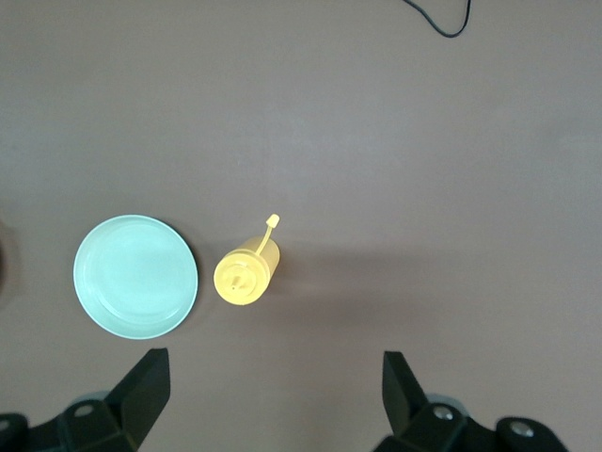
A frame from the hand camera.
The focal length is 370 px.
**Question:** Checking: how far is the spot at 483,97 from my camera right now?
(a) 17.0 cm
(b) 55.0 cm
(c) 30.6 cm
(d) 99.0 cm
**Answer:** b

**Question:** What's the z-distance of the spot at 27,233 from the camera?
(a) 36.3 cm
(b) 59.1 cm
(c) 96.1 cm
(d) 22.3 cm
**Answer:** b

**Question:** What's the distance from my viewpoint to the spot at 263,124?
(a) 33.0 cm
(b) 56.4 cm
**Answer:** b

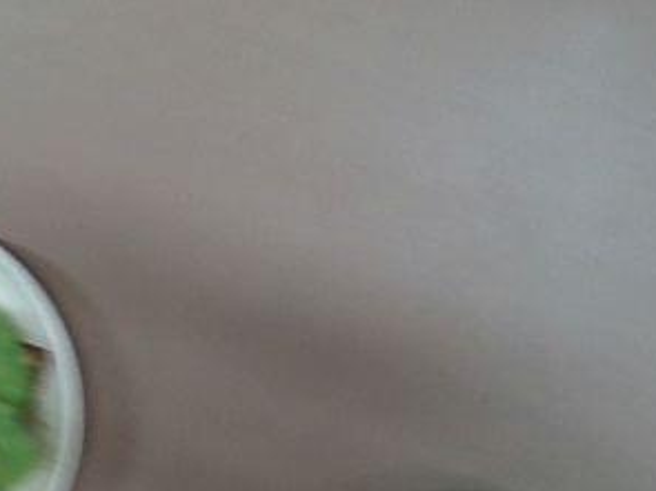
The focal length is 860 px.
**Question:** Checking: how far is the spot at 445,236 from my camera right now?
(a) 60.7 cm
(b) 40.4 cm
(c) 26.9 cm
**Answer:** b

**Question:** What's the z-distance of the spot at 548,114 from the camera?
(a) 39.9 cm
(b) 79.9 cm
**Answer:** a

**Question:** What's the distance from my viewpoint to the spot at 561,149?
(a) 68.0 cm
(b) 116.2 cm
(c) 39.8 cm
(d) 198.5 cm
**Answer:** c

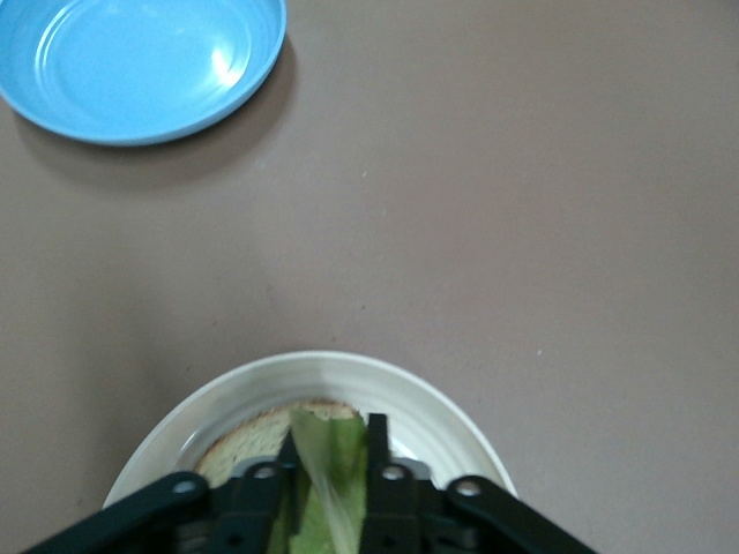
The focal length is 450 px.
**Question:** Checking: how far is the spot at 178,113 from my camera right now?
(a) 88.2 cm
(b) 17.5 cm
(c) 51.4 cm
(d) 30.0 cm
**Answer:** d

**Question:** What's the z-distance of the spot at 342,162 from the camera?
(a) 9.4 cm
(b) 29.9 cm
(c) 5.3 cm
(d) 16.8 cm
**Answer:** b

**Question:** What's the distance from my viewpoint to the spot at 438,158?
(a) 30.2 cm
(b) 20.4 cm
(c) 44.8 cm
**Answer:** a

